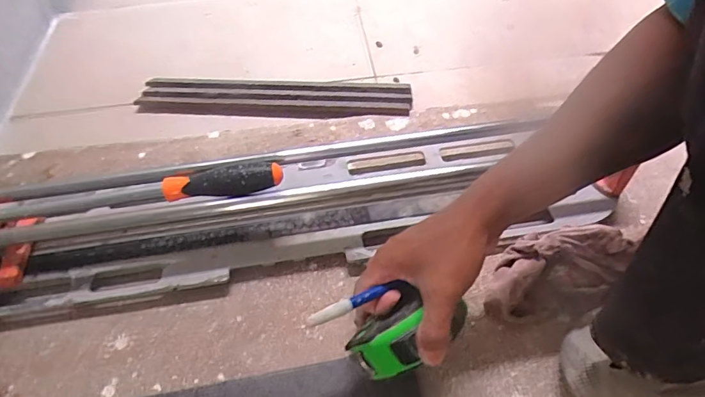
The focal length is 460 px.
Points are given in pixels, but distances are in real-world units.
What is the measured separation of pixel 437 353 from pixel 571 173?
16.7 cm

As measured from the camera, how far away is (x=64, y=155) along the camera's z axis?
1.958ft

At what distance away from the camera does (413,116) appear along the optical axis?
0.618 meters

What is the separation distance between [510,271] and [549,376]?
0.331ft

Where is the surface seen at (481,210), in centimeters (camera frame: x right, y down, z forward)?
(9.5, 0.9, 33.7)

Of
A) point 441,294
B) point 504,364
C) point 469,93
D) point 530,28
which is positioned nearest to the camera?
point 441,294

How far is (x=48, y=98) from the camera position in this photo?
2.944 feet

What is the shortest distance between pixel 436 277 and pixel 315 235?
0.187 meters

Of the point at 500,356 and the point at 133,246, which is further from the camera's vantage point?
the point at 133,246

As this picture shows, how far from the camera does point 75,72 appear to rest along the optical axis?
0.856 m

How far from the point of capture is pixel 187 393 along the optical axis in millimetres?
402

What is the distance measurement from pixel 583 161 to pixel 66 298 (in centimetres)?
48.8

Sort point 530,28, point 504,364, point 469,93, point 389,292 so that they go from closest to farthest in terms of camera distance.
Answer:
point 389,292 → point 504,364 → point 469,93 → point 530,28

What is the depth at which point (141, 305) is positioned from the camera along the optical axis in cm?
46.4

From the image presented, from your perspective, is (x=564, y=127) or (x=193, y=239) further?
(x=193, y=239)

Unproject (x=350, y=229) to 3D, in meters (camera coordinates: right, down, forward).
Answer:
(-0.002, 0.033, 0.490)

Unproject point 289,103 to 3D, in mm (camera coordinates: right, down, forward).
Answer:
(-88, -133, 639)

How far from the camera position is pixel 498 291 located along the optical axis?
44.0 cm

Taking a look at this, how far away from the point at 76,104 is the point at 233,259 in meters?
0.673

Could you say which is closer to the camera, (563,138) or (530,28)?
(563,138)

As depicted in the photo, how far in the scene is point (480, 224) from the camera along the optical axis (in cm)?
33.2

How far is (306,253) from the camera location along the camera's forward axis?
48.0cm

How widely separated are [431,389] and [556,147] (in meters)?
0.232
